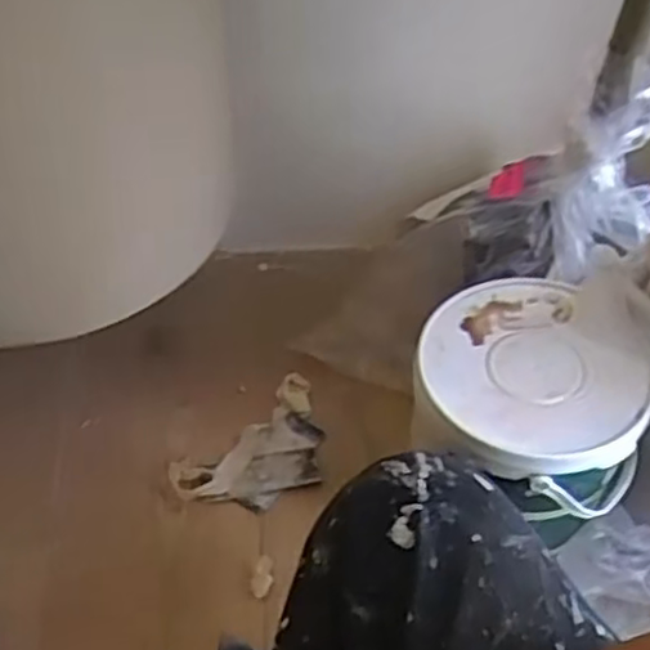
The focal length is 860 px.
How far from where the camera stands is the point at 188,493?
0.80 m

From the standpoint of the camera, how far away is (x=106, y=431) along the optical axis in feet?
2.84

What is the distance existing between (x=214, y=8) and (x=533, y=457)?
0.46 m

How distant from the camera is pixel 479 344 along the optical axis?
682 millimetres

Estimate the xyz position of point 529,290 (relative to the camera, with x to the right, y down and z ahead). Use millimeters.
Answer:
(162, -25, 715)

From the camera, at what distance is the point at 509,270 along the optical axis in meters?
0.78

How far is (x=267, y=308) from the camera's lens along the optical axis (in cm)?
106.1

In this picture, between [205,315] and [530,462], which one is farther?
[205,315]

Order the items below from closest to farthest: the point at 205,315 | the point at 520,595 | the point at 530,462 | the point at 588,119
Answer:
the point at 520,595
the point at 530,462
the point at 588,119
the point at 205,315

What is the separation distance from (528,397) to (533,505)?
87 millimetres

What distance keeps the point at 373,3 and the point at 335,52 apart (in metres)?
0.06

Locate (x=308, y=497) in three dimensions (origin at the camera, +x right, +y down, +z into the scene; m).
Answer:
(-0.016, 0.166, 0.812)

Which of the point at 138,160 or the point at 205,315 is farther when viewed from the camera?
the point at 205,315

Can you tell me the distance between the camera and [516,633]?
510 millimetres

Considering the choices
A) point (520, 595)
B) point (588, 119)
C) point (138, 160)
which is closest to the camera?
point (520, 595)

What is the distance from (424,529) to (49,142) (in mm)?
496

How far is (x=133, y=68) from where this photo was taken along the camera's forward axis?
76.5 cm

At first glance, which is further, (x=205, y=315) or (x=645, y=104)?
(x=205, y=315)

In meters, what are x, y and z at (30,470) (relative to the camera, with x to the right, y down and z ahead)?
(-0.291, 0.142, 0.817)

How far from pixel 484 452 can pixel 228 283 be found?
1.565 feet

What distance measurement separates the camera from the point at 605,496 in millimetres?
660

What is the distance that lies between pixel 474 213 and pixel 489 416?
22.6cm

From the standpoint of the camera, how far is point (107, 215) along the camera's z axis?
3.114 ft
